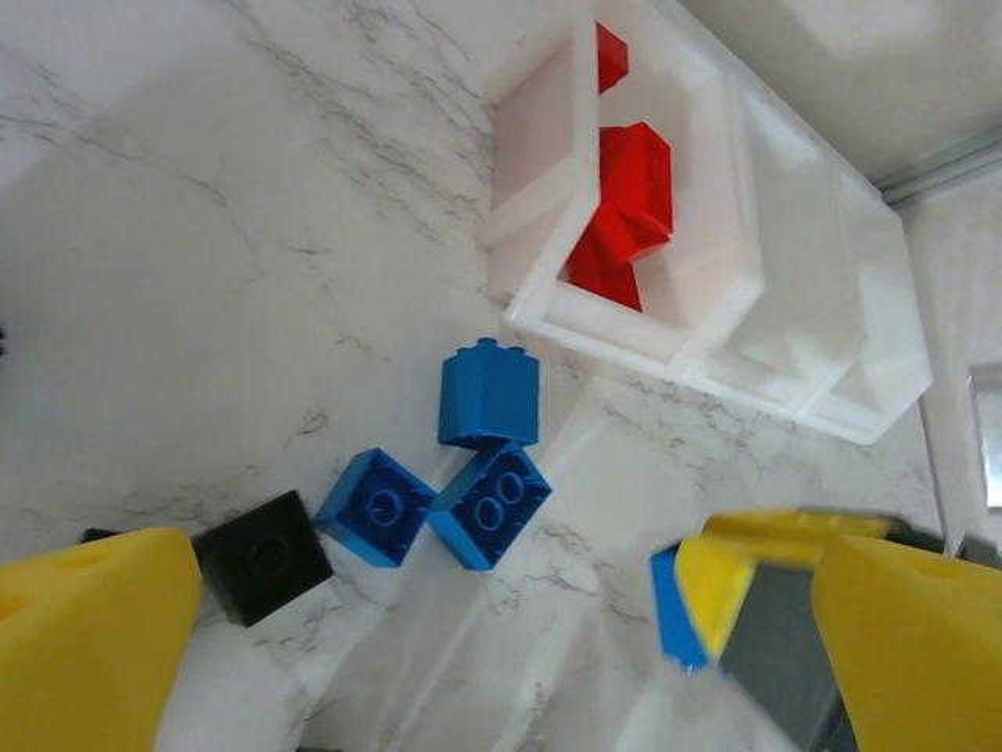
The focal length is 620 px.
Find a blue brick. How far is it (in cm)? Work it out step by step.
Position in the image: (495, 494)
Opposite edges: (450, 549), (529, 459)
Span in the image = sqrt((529 - 450)**2 + (549 - 459)**2) = 120 px
Real span ~ 5.1 cm
Distance = focal length * real span / span in the image = 620 * 5.1 / 120 = 26.4 cm
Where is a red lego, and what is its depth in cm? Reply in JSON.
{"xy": [614, 54], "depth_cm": 30.8}
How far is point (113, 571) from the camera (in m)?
0.08
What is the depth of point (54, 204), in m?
0.20
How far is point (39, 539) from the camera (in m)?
0.18
